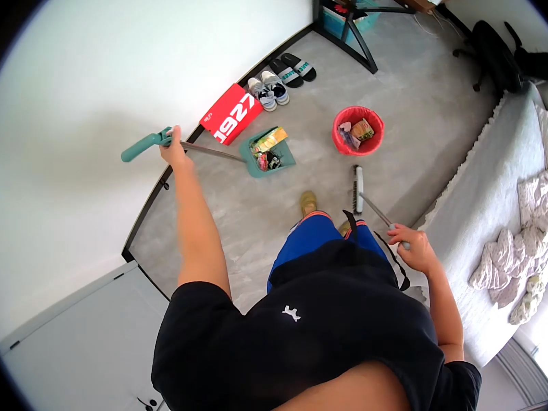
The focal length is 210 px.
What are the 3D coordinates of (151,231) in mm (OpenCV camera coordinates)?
(-989, 199, 1469)

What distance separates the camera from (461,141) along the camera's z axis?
3.391 ft

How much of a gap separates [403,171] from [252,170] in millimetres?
973

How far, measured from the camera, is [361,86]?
1114 mm

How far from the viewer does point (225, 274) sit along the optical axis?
345mm

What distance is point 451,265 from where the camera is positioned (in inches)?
27.77

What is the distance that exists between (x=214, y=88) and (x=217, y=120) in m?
0.236

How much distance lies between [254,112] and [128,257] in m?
1.649

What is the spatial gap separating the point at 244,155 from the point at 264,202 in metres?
0.330

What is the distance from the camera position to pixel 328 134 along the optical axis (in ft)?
3.957

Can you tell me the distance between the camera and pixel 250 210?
135.7 centimetres

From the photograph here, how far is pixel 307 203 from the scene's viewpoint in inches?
49.88

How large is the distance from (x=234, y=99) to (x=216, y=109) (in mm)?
136

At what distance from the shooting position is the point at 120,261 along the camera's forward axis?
151.3 centimetres

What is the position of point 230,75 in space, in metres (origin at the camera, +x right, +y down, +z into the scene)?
(-0.295, -0.850, 1.162)

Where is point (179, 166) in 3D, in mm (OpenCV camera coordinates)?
(-212, -87, 429)

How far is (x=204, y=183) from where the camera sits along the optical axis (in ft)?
4.608
